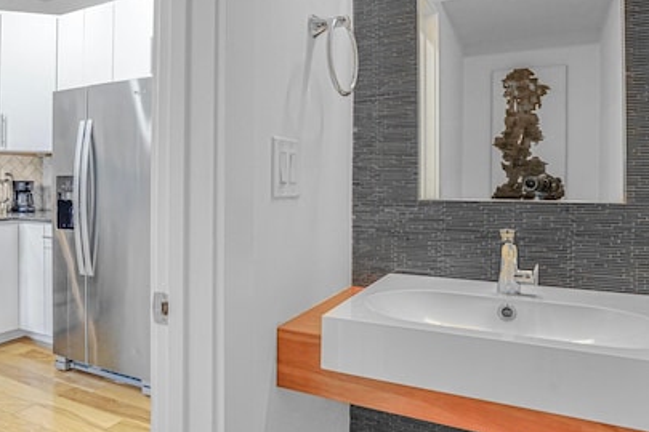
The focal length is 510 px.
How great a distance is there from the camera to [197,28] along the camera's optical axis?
864 mm

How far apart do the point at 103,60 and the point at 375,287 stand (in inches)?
106

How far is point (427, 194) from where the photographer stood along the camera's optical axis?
152 centimetres

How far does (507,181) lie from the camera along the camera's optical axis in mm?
1460

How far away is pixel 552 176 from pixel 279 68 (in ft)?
2.62

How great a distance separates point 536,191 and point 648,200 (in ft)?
0.80

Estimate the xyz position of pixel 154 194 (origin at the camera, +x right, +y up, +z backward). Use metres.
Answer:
(-0.32, 0.04, -0.92)

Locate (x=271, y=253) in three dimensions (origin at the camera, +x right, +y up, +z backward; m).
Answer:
(-0.12, -0.08, -1.11)

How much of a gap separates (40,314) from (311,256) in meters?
2.74

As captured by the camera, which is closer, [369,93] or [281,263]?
[281,263]

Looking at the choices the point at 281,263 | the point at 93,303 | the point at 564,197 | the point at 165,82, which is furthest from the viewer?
the point at 93,303

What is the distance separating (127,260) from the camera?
2.66 metres

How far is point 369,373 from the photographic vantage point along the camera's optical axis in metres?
1.05

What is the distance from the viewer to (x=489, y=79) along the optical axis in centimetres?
147

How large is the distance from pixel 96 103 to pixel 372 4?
1.86 meters

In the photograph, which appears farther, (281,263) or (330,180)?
(330,180)

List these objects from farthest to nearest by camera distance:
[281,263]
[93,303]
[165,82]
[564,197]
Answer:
[93,303]
[564,197]
[281,263]
[165,82]

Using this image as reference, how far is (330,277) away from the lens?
1465mm

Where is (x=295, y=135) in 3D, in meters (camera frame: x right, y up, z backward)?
(-0.07, 0.20, -1.22)

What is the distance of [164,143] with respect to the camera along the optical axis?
0.90m

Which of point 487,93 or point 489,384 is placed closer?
point 489,384

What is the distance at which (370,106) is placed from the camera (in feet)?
5.15

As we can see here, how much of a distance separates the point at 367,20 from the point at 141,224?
1.66 metres
